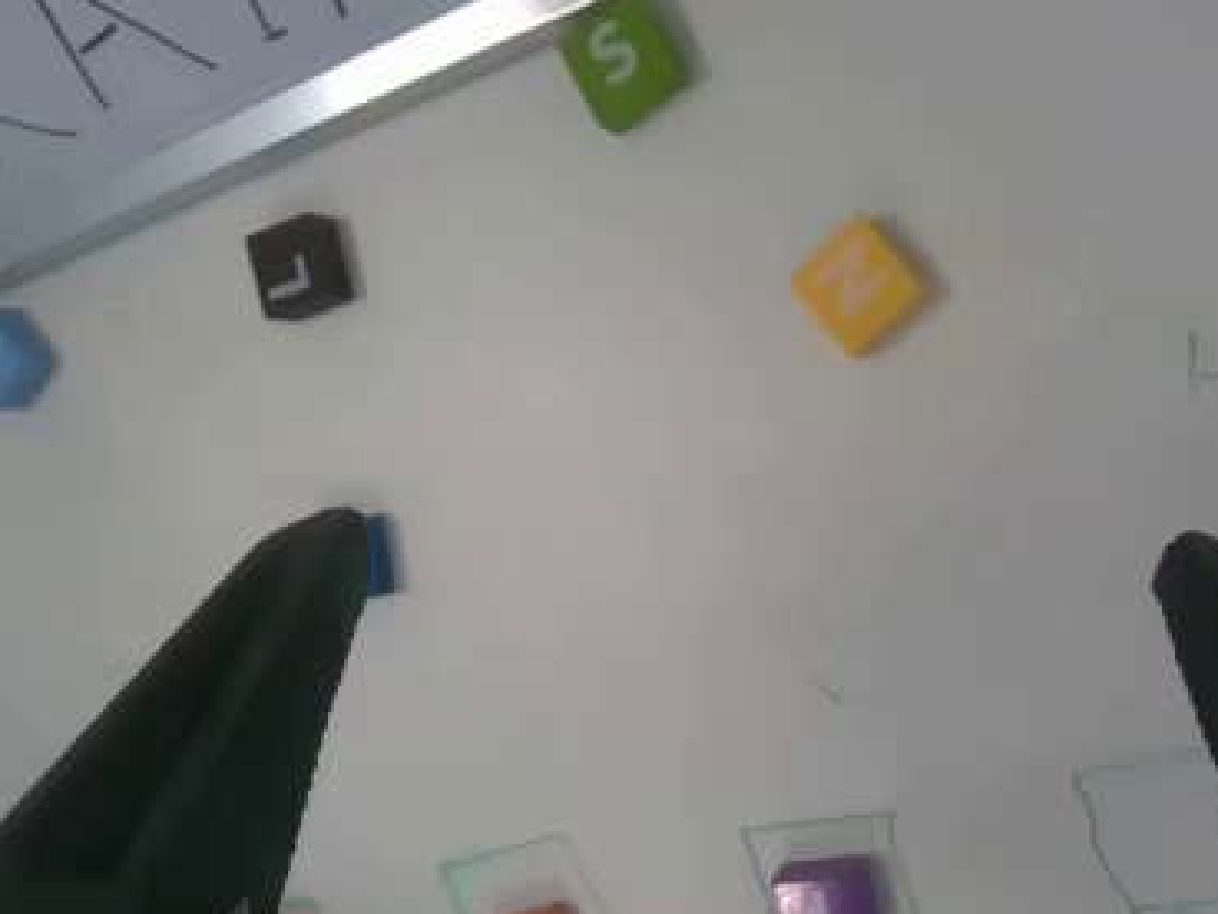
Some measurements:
Looking at the picture, would you say the block seen at (858, 283) is left or right of the green square? Answer: right
Does the width of the block seen at (858, 283) fall short of 14 millimeters? Answer: no
Which direction in the image, down or up, should the green square be moved toward the block seen at (858, 283)? Answer: down
